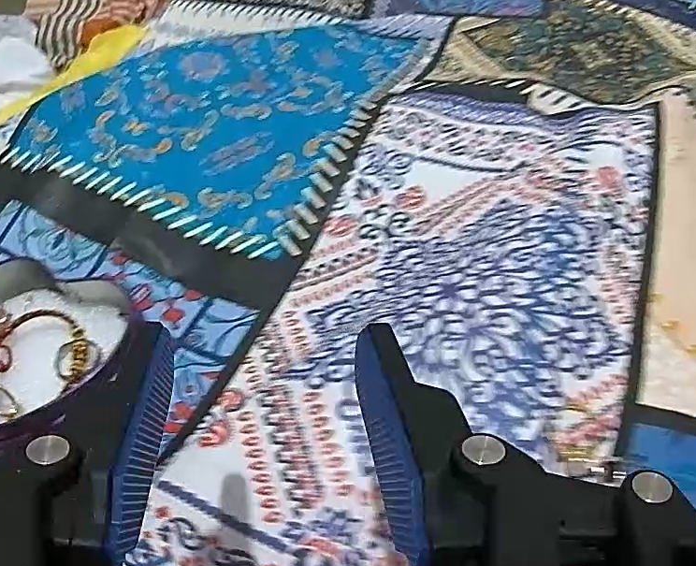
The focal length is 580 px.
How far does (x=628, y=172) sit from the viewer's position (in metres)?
0.250

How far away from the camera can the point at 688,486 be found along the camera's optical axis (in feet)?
0.528

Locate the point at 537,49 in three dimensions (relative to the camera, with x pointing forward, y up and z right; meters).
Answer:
(0.397, 0.170, 0.149)

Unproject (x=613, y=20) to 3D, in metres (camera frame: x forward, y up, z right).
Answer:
(0.418, 0.210, 0.234)

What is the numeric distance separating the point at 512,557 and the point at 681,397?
0.156 meters

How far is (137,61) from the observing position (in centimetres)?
36.3

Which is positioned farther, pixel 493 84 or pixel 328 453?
pixel 493 84

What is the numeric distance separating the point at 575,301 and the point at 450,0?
1.472ft

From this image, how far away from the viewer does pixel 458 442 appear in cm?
8.7

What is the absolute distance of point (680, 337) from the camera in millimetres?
201

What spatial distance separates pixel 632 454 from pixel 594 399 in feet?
0.082

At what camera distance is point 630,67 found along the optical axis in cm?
38.5

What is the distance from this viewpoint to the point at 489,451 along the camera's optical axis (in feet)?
0.275

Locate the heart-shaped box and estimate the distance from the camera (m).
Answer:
(51, 318), 0.239 m

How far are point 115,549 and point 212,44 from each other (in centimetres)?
39.0

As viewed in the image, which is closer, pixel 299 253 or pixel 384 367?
pixel 384 367

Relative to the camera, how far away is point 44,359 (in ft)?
0.733
